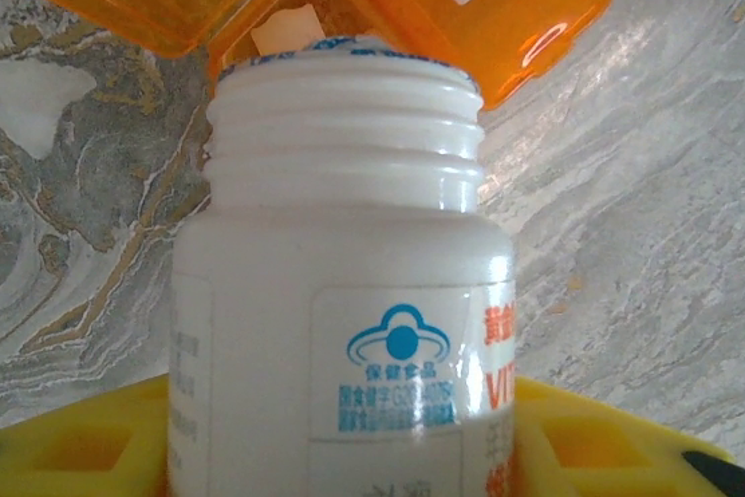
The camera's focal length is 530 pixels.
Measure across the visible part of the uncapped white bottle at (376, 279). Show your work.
Physical size ≈ 4.1 cm
Edge pixels: (172, 279), (513, 279)
Apparent size = 513 − 172 = 341 px
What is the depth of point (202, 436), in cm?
5.6
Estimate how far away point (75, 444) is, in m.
0.070
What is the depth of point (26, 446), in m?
0.065
